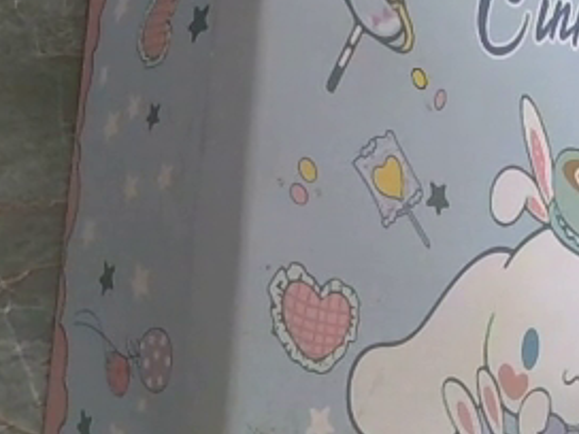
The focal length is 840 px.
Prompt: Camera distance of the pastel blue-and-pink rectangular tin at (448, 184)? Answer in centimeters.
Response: about 15.4 cm

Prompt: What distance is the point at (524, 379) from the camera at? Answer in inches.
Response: about 6.6 in

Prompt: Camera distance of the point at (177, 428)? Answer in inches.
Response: about 5.3 in

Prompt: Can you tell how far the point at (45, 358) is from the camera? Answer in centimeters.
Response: about 18.4 cm

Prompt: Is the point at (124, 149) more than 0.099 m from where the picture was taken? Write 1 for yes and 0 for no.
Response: 1

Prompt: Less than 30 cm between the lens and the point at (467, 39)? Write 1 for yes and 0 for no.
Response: 1

